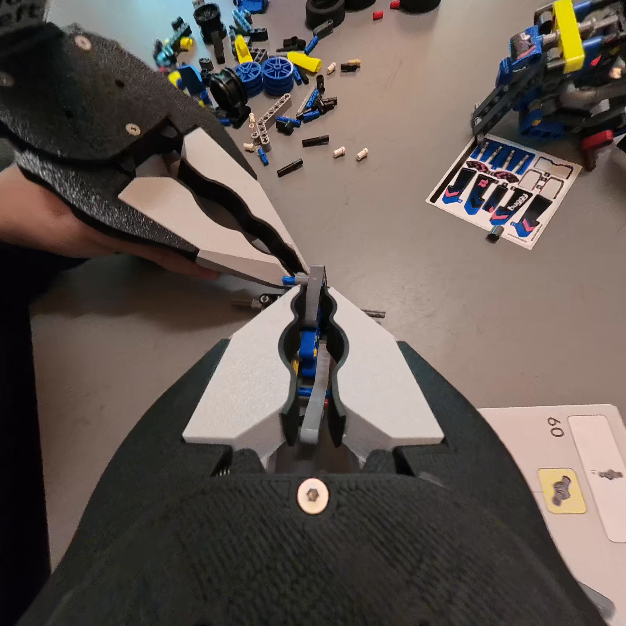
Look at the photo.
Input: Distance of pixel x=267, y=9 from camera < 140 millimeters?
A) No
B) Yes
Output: A
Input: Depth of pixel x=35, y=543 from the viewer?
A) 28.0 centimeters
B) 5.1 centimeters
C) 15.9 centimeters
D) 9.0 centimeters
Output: C
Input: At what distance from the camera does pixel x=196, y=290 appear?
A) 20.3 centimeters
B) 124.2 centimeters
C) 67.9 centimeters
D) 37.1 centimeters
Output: A
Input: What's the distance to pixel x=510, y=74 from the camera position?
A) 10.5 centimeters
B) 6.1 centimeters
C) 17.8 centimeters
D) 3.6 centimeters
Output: C
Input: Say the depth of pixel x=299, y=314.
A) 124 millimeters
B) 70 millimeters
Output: A
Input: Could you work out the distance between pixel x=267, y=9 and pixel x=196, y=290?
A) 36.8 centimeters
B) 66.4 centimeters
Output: A
